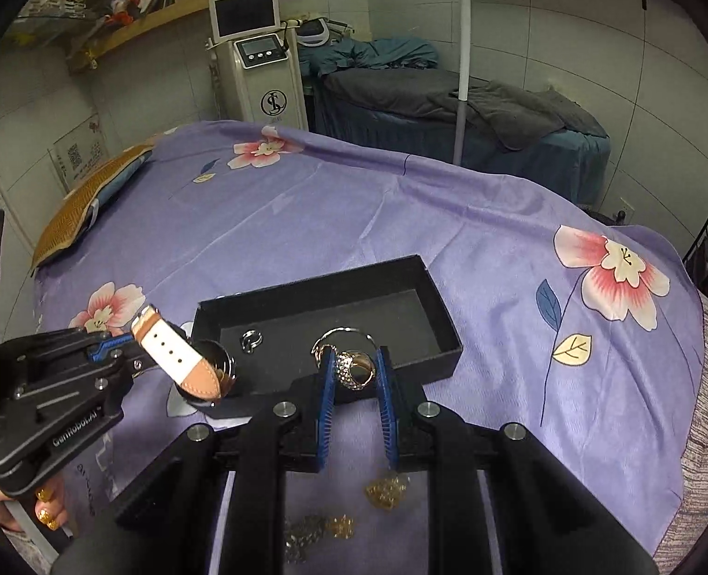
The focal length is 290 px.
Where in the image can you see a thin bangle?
(346, 334)

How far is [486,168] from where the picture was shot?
2.221ft

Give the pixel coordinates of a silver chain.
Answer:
(303, 536)

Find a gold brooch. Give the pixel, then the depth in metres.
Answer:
[387,490], 0.143 metres

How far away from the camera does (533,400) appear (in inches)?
6.39

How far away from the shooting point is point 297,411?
3.14 inches

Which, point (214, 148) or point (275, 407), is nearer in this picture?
point (275, 407)

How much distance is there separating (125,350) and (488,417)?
0.744 feet

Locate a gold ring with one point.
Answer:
(359, 371)

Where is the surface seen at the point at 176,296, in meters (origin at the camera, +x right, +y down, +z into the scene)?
(-0.206, 0.012, 0.287)

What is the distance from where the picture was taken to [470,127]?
2.084ft

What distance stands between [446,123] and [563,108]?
0.41m

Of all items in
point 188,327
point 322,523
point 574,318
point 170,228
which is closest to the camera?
point 322,523

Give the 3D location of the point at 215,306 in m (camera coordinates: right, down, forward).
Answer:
(-0.122, 0.017, 0.230)

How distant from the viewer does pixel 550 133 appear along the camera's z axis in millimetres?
514

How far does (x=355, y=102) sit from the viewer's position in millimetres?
1130

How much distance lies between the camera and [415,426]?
0.08 m

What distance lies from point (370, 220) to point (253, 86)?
3.973 ft

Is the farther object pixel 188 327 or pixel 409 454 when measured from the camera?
pixel 188 327

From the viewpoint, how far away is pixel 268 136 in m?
0.52

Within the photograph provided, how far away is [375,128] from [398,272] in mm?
1062

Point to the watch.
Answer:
(177, 356)

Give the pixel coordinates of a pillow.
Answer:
[93,198]
